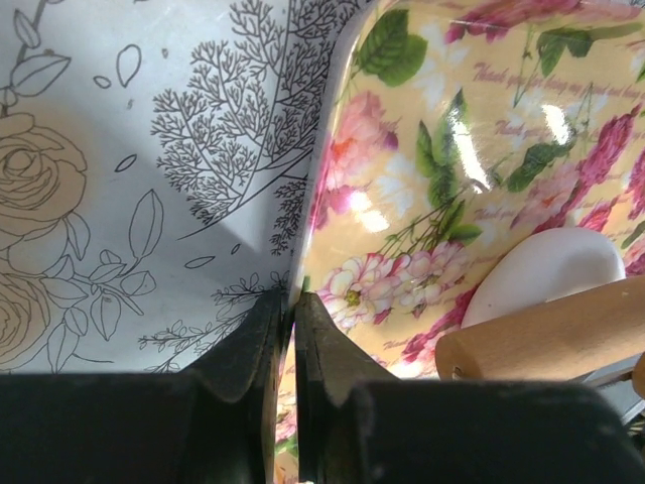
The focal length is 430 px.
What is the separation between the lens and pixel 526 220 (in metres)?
0.196

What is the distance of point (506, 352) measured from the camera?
0.519 ft

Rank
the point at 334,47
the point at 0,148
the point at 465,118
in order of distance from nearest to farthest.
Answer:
1. the point at 0,148
2. the point at 334,47
3. the point at 465,118

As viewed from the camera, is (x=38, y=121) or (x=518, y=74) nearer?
(x=38, y=121)

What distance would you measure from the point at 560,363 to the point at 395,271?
68 millimetres

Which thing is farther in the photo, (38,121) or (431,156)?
(431,156)

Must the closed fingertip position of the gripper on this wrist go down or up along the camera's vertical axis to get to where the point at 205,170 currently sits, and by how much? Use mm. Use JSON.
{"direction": "up", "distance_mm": 39}

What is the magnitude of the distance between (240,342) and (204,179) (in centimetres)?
4.4

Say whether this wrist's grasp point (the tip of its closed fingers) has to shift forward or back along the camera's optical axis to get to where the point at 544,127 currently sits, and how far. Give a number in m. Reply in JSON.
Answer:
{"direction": "forward", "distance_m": 0.020}

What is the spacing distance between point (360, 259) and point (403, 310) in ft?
0.145

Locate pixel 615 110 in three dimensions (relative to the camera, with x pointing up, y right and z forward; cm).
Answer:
(5.5, 12.1, 18.6)

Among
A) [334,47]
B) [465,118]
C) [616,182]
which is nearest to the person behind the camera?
[334,47]

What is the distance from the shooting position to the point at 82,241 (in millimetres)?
104

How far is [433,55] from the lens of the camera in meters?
0.126

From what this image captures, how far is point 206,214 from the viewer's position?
0.386 feet

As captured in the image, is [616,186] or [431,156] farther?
[616,186]

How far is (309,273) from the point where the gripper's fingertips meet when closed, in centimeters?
1.2

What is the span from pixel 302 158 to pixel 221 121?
27mm

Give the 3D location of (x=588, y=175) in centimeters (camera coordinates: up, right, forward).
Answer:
(3.0, 12.0, 20.2)

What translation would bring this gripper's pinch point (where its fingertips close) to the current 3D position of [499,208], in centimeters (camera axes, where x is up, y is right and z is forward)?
(3.4, 8.4, 3.3)

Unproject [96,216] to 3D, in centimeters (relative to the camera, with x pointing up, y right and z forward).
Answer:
(0.6, -5.5, 10.2)

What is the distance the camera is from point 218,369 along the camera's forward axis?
0.077 meters

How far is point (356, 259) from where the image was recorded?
0.156 metres

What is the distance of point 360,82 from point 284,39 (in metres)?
0.025

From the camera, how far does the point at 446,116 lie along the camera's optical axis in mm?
141

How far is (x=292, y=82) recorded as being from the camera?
0.109m

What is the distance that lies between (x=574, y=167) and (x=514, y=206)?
3.4cm
